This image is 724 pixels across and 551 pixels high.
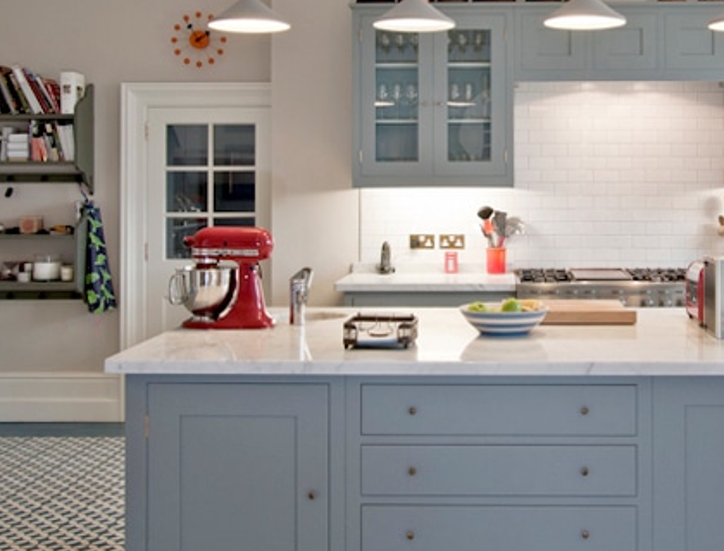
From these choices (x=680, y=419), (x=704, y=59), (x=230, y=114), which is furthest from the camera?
(x=230, y=114)

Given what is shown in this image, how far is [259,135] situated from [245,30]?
7.73 ft

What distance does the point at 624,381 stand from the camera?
300 centimetres

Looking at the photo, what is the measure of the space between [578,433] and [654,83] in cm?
321

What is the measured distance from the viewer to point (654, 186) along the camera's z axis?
5.73 m

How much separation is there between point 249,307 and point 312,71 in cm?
261

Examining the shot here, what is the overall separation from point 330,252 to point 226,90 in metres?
1.20

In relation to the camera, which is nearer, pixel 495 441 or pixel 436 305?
pixel 495 441

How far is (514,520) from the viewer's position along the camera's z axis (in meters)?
3.09

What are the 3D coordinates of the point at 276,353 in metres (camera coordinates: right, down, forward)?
(-0.25, 0.23, 3.13)

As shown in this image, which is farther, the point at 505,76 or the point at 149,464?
the point at 505,76

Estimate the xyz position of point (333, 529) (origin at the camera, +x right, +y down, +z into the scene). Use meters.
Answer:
(-0.08, 0.76, 3.14)

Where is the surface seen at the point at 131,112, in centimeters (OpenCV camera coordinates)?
(-139, -100, 619)

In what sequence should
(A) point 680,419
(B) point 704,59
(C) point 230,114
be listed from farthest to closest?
(C) point 230,114, (B) point 704,59, (A) point 680,419

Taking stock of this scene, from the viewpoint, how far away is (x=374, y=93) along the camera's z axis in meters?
5.48

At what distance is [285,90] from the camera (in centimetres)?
587

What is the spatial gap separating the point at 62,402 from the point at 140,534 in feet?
11.2

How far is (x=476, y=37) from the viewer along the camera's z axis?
5.41m

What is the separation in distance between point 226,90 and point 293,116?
540 millimetres

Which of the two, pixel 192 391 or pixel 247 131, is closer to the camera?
pixel 192 391

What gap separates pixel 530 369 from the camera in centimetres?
291

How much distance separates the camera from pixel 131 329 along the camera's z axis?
635cm

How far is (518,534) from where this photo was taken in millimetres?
3095
